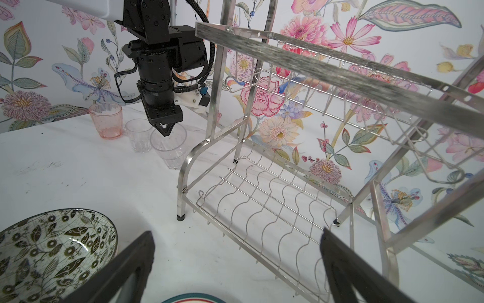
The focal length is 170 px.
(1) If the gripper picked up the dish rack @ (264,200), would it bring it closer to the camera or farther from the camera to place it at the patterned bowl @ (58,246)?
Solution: Closer
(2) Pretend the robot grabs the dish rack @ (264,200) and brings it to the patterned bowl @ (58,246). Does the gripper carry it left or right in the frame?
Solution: Left
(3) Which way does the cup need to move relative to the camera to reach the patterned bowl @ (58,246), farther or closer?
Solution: Closer
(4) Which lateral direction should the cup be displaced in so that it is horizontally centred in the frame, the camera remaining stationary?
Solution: Right
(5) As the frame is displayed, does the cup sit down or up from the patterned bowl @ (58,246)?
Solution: Up
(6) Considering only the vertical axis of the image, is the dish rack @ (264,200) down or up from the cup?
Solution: Down
